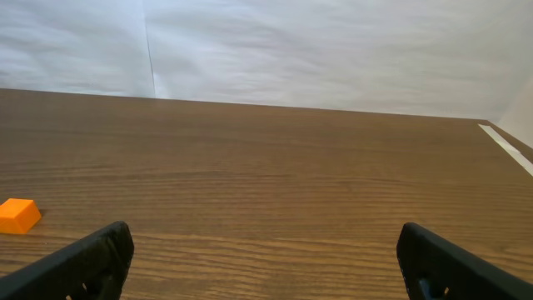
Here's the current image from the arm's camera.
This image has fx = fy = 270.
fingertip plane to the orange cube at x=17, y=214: 14.1 cm
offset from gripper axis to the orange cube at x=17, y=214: left: 26.4 cm / down: 11.8 cm
